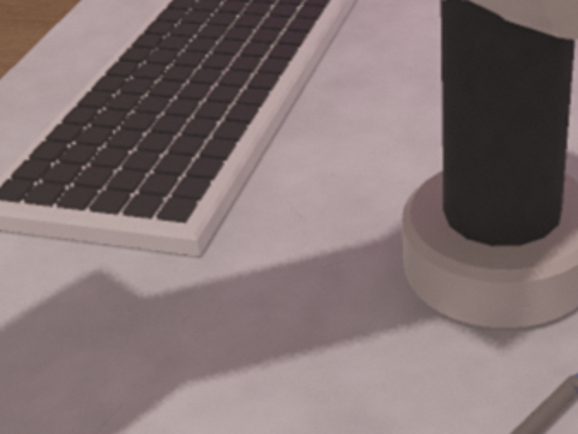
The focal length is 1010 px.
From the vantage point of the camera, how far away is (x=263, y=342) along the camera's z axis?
1.531ft

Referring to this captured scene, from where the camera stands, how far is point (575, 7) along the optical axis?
36.7 cm

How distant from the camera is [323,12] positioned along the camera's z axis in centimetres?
70.0

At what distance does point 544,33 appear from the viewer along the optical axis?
15.21 inches

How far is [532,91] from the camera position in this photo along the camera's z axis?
40.0cm

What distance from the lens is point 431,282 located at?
1.501ft

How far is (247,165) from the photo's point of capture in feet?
1.866

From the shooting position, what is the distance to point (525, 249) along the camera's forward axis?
1.459ft

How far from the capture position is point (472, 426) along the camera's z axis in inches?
16.26
